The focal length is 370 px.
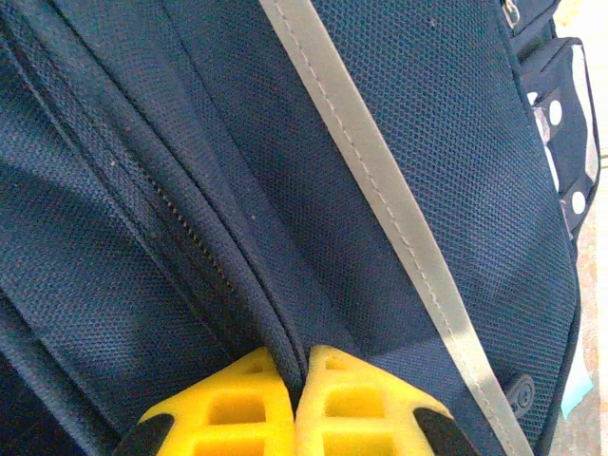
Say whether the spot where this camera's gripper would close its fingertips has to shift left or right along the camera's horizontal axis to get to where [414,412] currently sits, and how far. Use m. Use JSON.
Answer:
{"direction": "right", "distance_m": 0.018}

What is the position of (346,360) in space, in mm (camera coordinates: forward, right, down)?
(82, 10, 29)

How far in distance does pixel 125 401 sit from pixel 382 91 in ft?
0.304

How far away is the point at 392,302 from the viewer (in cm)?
10.7

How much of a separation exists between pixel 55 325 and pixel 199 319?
2.8 centimetres

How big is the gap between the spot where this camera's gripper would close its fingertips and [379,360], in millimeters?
29

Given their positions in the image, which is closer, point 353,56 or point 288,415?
point 288,415

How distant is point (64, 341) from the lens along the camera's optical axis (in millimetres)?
73

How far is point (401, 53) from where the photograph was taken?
9.5 cm

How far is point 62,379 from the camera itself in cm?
7.4

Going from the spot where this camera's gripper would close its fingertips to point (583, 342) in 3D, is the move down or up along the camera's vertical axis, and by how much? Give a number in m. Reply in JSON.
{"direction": "down", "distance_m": 0.118}

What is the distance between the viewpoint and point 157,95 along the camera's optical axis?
7.1cm

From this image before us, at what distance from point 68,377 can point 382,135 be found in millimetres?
88

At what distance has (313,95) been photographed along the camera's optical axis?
8.8 cm

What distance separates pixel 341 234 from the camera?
9.9 centimetres

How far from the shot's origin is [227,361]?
8.8 cm

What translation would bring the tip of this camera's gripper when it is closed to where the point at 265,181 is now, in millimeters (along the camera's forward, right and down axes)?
(1, -10, -47)

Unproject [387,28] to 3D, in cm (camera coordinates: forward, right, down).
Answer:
(9.2, 2.2, -5.0)

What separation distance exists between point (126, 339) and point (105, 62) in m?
0.055

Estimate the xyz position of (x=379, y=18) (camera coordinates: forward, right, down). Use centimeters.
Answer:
(9.1, 2.0, -5.2)

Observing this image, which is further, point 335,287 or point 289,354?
point 335,287

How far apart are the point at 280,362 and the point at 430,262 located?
0.054 m

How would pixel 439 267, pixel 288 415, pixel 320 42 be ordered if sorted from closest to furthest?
pixel 288 415 → pixel 320 42 → pixel 439 267

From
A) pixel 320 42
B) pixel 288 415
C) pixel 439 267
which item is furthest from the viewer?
pixel 439 267

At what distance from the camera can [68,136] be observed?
0.221ft

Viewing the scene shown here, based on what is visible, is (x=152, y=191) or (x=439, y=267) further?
(x=439, y=267)

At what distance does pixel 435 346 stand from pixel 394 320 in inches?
0.70
